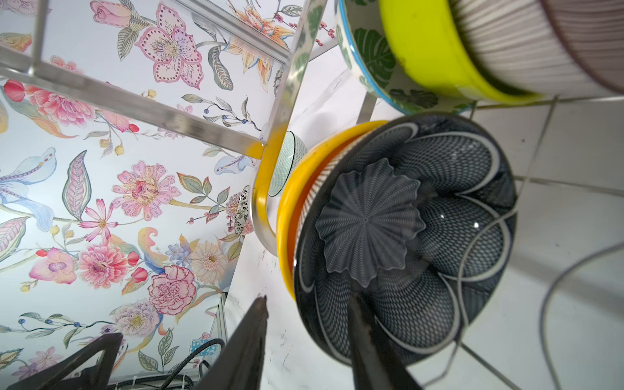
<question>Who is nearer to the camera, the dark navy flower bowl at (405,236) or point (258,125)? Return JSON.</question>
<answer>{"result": "dark navy flower bowl at (405,236)"}</answer>
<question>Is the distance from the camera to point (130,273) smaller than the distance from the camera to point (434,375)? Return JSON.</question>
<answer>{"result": false}</answer>
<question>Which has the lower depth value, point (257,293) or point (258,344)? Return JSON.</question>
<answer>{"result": "point (258,344)"}</answer>
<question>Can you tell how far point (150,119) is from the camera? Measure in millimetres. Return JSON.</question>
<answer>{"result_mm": 121}</answer>
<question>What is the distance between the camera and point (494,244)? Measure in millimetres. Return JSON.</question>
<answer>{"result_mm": 114}</answer>
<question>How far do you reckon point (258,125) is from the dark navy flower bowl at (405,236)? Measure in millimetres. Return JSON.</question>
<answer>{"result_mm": 616}</answer>
